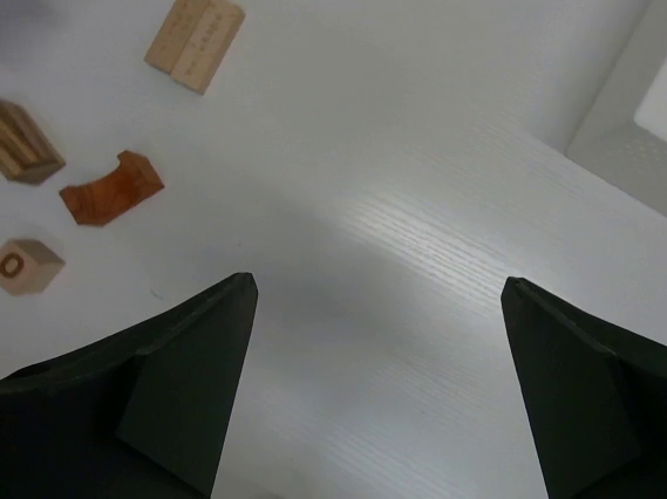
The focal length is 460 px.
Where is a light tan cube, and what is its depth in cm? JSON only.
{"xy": [29, 265], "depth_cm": 33.1}
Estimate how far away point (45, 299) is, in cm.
35.7
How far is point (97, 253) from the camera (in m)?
0.360
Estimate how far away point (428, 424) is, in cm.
35.6
